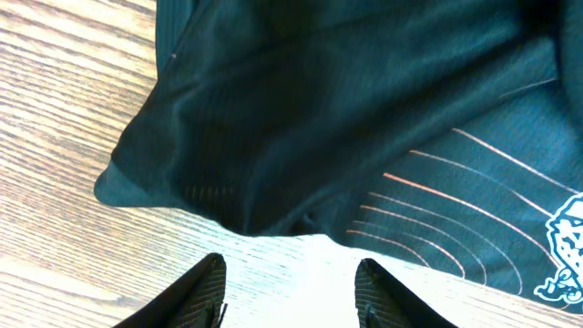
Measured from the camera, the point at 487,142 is 98 mm away.
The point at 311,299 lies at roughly 143 mm from the camera.
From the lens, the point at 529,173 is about 100 mm away.
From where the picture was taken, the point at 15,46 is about 110 mm away.
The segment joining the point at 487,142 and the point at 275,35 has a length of 78 mm.
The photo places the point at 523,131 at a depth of 95 mm.
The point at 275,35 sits 92 mm from the camera.
